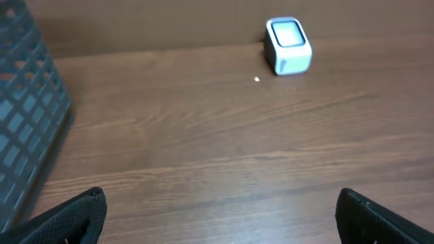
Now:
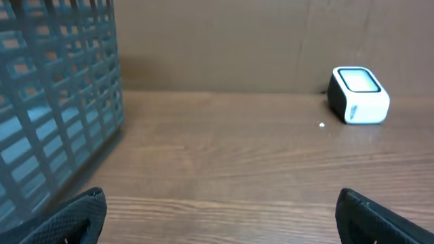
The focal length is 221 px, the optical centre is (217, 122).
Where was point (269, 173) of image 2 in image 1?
[211, 134]
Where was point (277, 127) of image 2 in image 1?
[218, 86]
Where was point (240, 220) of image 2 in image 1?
[189, 178]
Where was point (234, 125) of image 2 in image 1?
[180, 88]
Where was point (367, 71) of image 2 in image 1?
[296, 22]
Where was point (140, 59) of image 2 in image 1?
[67, 21]
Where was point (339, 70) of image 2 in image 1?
[272, 24]
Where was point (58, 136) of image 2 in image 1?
[13, 146]
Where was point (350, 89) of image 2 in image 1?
[280, 45]
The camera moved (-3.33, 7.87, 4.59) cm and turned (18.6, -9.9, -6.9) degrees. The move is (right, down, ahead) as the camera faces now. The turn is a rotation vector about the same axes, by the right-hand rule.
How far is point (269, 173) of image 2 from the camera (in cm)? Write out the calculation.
Match in image 1: (211, 134)
Lens distortion: small
With the camera's turn undone = (211, 134) rotated by (-18.6, 9.9, 6.9) degrees = (245, 212)
Parallax in y = 212 - 173 = 39 px
Pixels from centre = 212 - 122 = 90 px
Depth = (focal length · move down - pixels from centre · move ahead) / parallax = (221 · 7.87 - 90 · 4.59) / 39 = (1739.27 - 413.1) / 39 = 1326.17 / 39 = 34.0 cm
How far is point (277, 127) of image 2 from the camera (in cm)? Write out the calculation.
Match in image 1: (218, 86)
Lens distortion: small
With the camera's turn undone = (218, 86) rotated by (-18.6, 9.9, 6.9) degrees = (257, 161)
Parallax in y = 161 - 127 = 34 px
Pixels from centre = 161 - 122 = 39 px
Depth = (focal length · move down - pixels from centre · move ahead) / parallax = (221 · 7.87 - 39 · 4.59) / 34 = (1739.27 - 179.01) / 34 = 1560.26 / 34 = 45.9 cm
